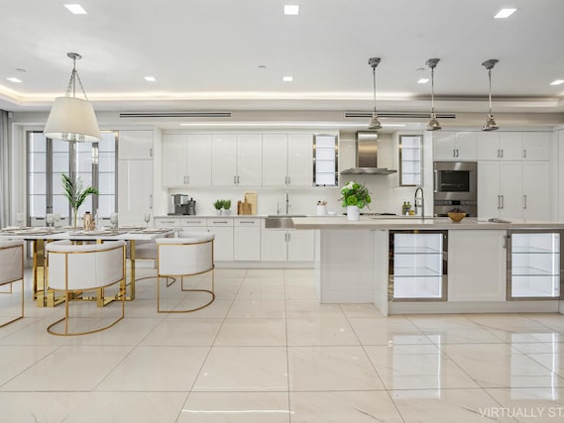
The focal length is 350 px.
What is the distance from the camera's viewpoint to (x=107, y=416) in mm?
1815

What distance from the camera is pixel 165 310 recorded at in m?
3.58

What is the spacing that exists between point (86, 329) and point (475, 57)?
4923 millimetres

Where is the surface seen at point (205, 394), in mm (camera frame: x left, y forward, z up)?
(444, 2024, -1068)

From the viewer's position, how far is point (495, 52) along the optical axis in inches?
151

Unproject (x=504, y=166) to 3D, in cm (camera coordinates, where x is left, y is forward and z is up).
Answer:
(-382, 589, 77)

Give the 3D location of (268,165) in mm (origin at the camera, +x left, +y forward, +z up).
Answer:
(244, 6146, 810)

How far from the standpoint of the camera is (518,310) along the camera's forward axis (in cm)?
349

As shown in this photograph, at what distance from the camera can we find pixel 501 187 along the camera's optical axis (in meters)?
5.89

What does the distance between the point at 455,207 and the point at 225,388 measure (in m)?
5.18

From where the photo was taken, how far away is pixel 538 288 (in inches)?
138

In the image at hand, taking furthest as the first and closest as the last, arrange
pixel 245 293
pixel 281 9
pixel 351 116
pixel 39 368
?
pixel 351 116, pixel 245 293, pixel 281 9, pixel 39 368

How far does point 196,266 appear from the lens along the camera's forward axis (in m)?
3.52

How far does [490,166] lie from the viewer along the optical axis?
5.89 metres

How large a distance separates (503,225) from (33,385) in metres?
3.96

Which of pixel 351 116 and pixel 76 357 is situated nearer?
pixel 76 357

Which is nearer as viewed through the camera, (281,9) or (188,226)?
(281,9)

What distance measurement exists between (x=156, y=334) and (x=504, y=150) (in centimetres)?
607

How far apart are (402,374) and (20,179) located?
6.63 meters

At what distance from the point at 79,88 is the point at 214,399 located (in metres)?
4.95

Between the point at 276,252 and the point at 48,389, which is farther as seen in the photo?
the point at 276,252

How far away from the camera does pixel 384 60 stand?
4068mm

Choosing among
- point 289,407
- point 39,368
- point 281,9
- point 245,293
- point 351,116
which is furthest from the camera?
point 351,116
